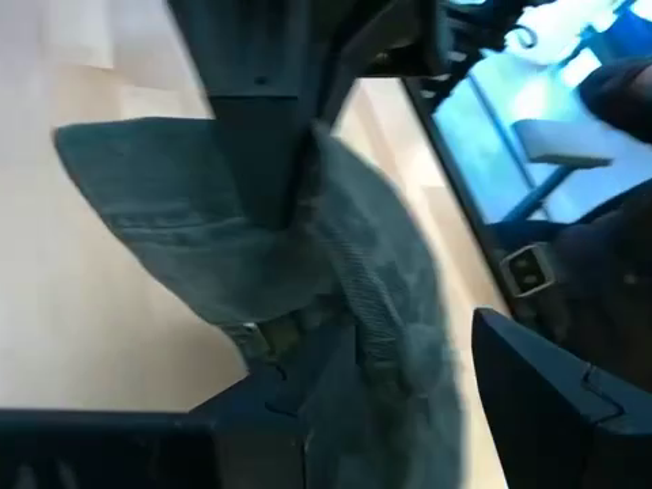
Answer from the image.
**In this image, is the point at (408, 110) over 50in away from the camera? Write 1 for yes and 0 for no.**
0

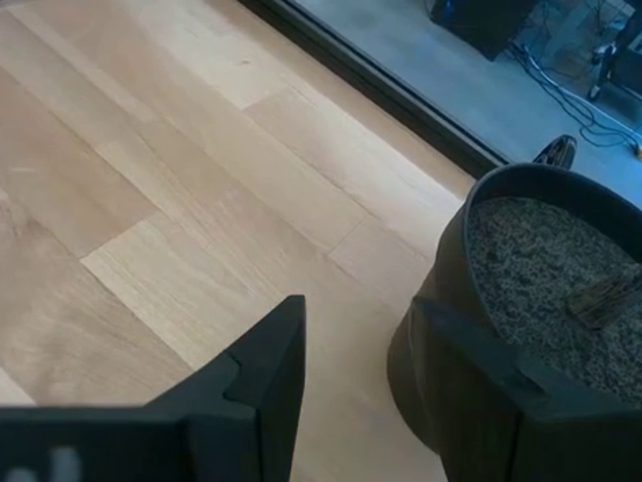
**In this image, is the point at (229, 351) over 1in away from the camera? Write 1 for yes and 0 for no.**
1

